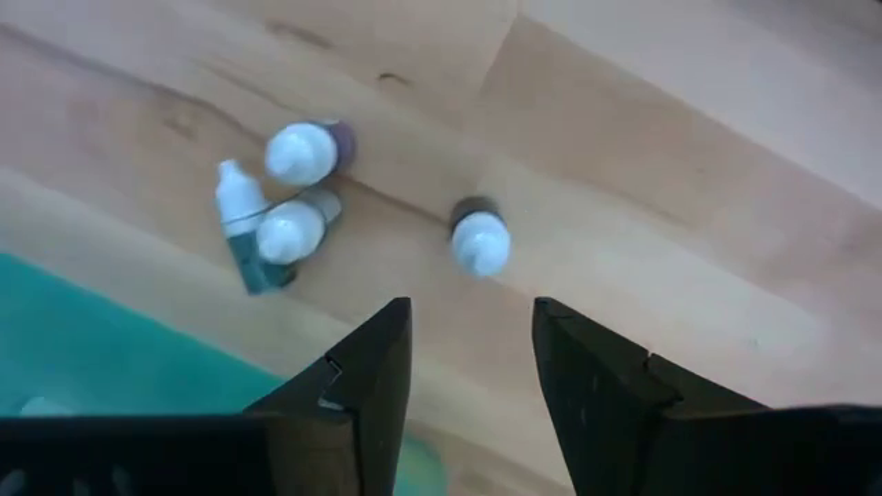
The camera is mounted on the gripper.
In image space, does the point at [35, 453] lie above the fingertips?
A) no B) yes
A
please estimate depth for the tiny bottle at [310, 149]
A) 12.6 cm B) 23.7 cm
A
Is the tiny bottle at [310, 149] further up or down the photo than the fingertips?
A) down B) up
B
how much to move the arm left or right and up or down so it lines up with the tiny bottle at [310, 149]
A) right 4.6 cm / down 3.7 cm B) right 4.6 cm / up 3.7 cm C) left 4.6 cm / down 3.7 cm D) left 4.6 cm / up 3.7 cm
D
